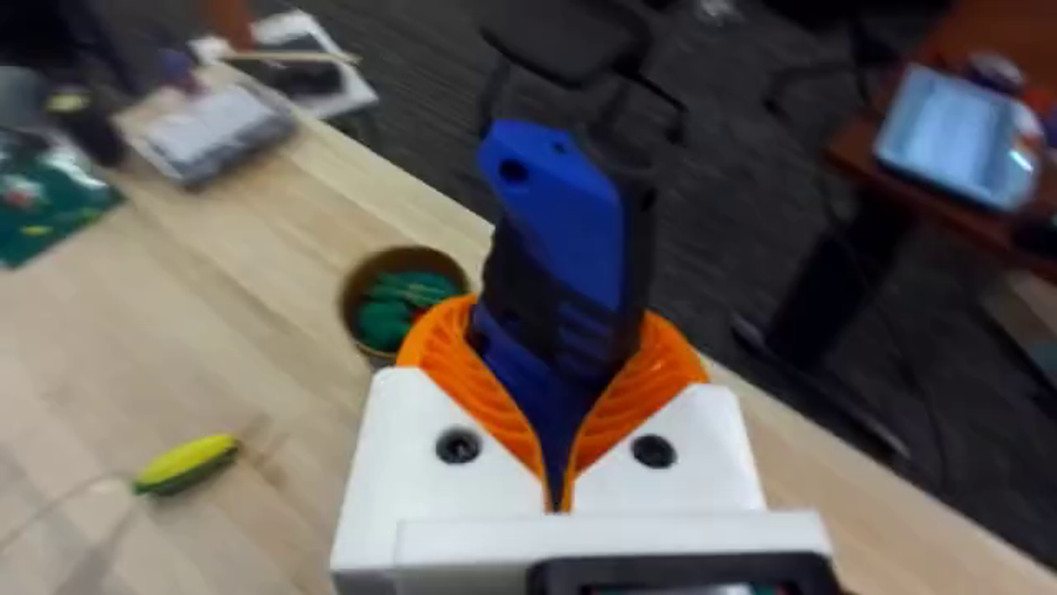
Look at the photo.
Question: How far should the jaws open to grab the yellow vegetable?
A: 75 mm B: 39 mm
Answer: B

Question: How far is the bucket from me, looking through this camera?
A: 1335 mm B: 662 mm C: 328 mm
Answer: B

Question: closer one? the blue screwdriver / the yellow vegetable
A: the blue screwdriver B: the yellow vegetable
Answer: A

